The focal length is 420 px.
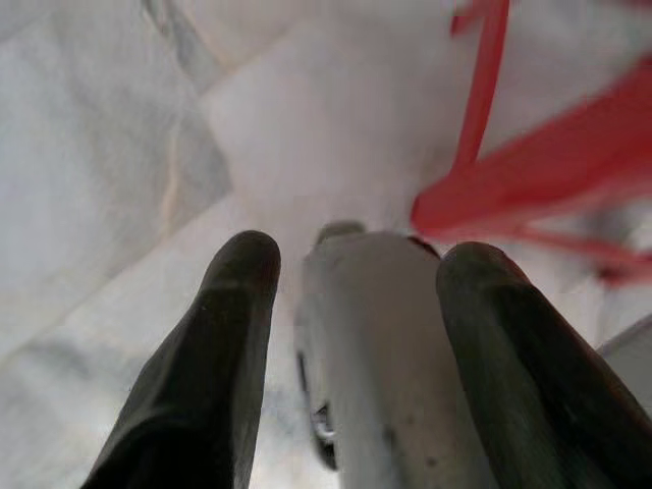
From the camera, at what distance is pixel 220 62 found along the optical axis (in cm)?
53.2

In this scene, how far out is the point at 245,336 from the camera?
2.49 inches

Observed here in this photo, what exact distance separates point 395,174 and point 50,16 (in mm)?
491

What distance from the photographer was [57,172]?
0.525 m

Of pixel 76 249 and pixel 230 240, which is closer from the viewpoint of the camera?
pixel 230 240

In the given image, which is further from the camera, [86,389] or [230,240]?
[86,389]

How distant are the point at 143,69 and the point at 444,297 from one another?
1.836 ft

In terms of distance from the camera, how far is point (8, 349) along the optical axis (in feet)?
1.657

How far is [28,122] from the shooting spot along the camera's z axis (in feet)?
1.676

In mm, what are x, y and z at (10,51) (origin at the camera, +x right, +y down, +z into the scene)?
(-405, -236, 517)

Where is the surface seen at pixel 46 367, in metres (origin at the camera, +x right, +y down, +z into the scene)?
(-0.358, 0.163, 0.508)

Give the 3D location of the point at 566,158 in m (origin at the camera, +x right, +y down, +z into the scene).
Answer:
(0.162, -0.055, 0.279)

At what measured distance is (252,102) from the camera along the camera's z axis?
0.536m

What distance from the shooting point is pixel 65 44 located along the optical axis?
52.3cm

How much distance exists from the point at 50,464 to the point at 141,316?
0.211 metres

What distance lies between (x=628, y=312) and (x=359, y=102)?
476 millimetres

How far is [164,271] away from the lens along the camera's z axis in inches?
20.84

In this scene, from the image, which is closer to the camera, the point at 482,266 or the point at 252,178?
the point at 482,266

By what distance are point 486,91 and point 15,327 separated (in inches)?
24.70

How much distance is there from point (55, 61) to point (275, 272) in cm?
59.1

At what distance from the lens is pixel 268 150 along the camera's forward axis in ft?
1.775
